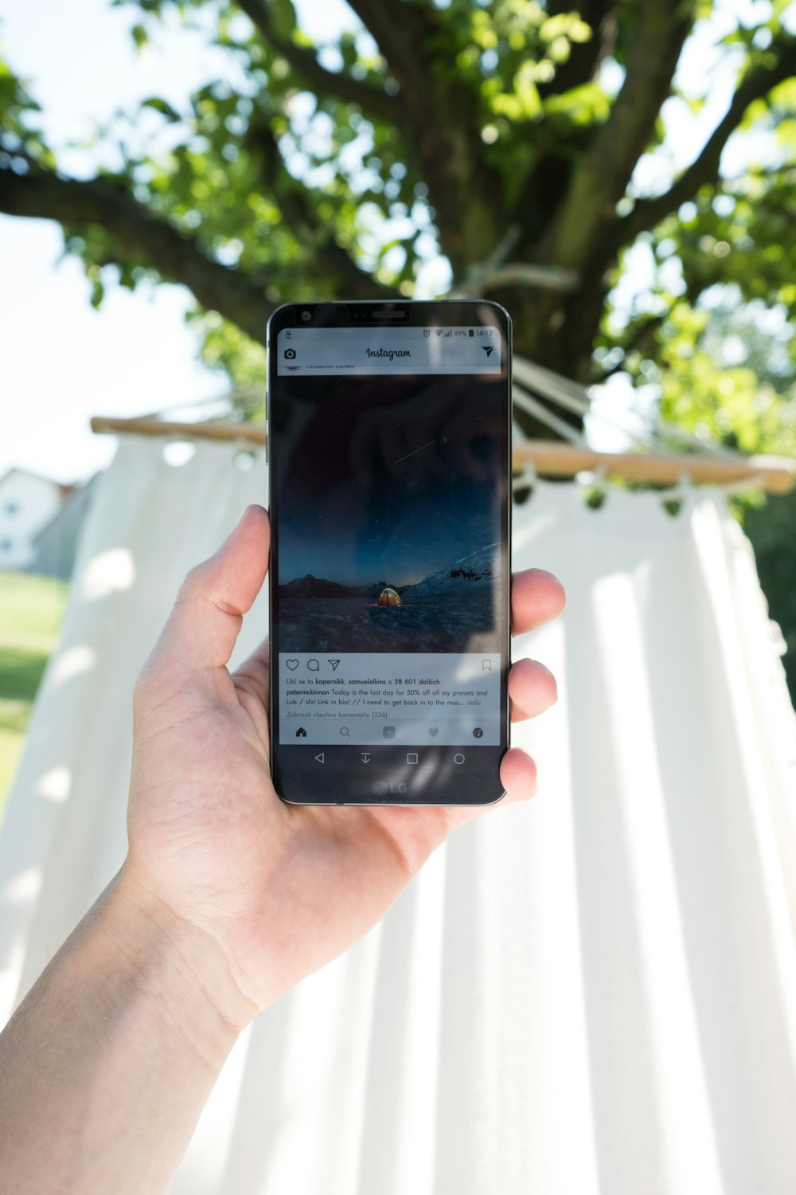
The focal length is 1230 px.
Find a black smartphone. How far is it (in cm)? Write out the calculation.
Location: (389, 551)
Edge pixels: (389, 303), (389, 802)
Size in the image = 802 − 303 = 499 px
Actual size ≈ 14.8 cm
Distance = focal length × actual size / size in the image = 1230 × 14.8 / 499 = 36.5 cm
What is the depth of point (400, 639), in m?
0.363
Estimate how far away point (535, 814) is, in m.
0.480
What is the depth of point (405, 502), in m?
0.365
